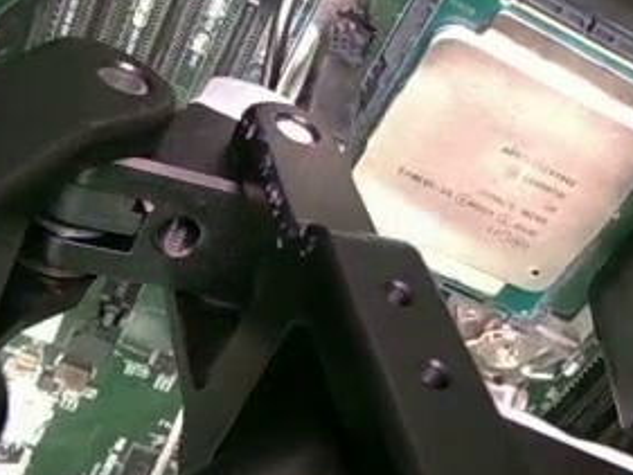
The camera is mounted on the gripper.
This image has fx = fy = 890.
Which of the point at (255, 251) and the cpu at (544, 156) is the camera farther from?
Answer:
the cpu at (544, 156)
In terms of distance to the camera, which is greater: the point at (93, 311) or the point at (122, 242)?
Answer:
the point at (93, 311)
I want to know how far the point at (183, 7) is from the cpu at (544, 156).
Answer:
about 6.2 cm
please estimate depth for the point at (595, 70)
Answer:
about 13.3 cm
